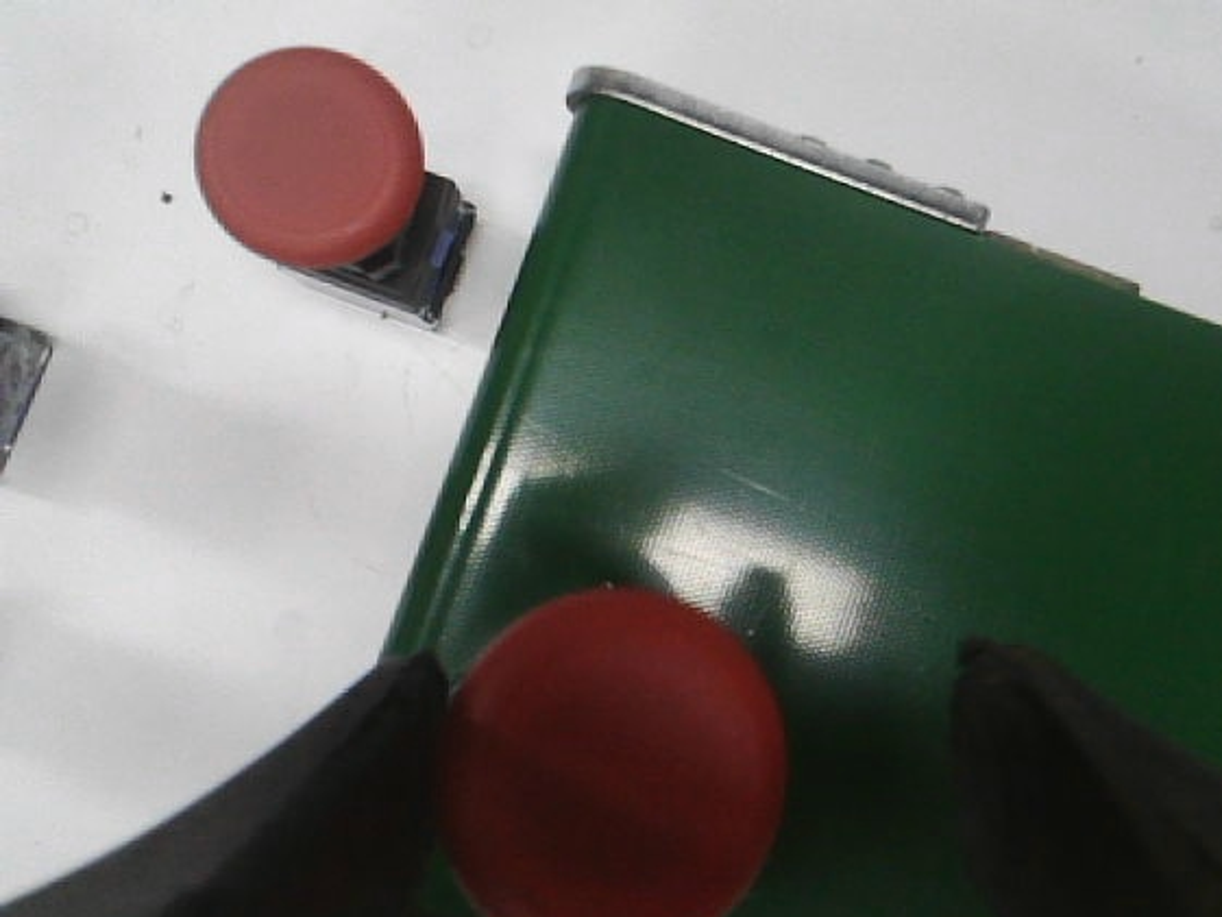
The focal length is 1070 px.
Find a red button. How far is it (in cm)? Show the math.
Location: (312, 164)
Edges: (197, 157), (421, 157)
Span in the image = 421 - 197 = 224 px
Real span ~ 3.8 cm
Depth = focal length * real span / span in the image = 1070 * 3.8 / 224 = 18.2 cm
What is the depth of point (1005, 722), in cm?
10.1
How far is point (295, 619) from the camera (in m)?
0.255
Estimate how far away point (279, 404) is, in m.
0.256
